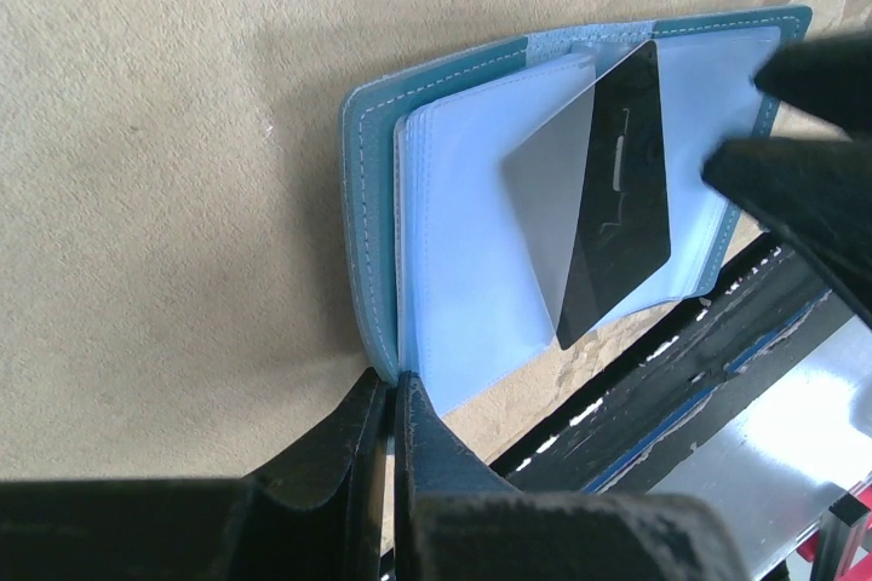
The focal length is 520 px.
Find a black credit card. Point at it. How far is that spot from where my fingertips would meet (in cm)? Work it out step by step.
Where the fingertips would meet: pixel (393, 380), depth ≈ 14.8 cm
Black credit card: pixel (621, 242), depth ≈ 16.1 cm
Ahead = object depth - fingertip depth = 16.1 - 14.8 = 1.3 cm
Right of the fingertips ≈ 7.0 cm
Down from the fingertips ≈ -4.1 cm
Straight-line distance = sqrt(ahead^2 + right^2 + down^2) = sqrt(1.3^2 + 7.0^2 + (-4.1)^2) = 8.2 cm
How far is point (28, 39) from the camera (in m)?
0.087
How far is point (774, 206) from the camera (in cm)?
11.3
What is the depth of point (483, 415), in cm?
20.5
